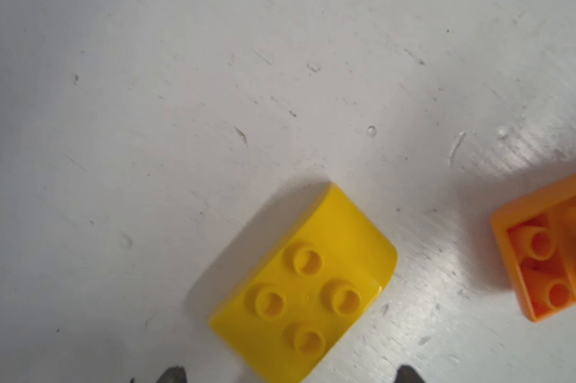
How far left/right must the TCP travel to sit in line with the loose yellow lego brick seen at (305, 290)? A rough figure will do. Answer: 1 cm right
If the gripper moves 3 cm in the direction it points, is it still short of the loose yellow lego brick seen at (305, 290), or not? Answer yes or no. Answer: No
